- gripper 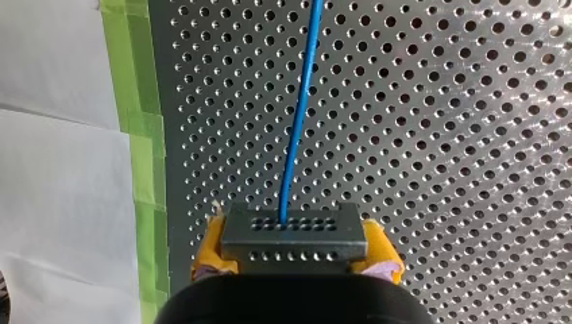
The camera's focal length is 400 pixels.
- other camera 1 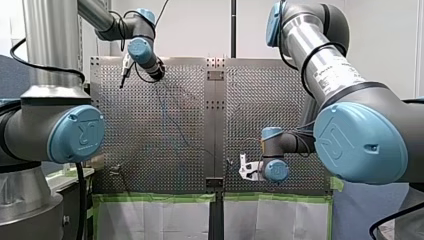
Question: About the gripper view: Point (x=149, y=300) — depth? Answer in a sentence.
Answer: I'd estimate 53.3 centimeters.

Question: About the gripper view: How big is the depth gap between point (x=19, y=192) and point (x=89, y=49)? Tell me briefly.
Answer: by 12.2 centimeters

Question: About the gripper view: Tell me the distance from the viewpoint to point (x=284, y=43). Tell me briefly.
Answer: Around 35.3 centimeters.

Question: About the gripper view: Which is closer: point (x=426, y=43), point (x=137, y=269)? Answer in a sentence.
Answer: It looks like point (x=426, y=43) is nearer.

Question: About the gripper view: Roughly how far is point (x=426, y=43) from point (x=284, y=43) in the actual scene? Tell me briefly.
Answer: ~11.8 centimeters

